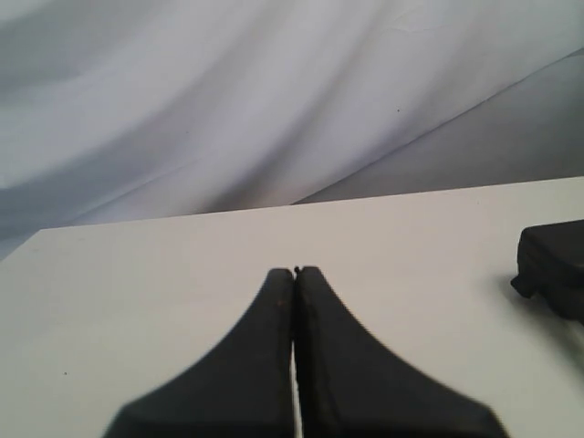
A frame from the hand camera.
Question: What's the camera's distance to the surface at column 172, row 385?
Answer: About 6.4 cm.

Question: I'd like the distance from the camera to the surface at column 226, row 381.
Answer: About 6.5 cm from the camera.

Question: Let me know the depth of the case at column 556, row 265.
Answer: The case at column 556, row 265 sits about 40.1 cm away.

